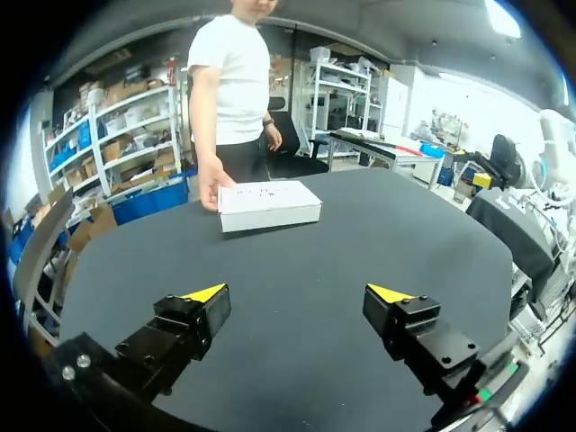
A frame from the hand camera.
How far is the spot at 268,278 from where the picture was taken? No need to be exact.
around 0.28 m
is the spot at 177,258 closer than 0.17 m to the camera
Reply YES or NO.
NO
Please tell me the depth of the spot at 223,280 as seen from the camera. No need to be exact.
around 0.27 m
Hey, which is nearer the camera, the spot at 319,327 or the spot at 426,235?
the spot at 319,327
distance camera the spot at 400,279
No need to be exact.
around 0.28 m
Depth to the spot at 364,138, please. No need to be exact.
around 1.41 m
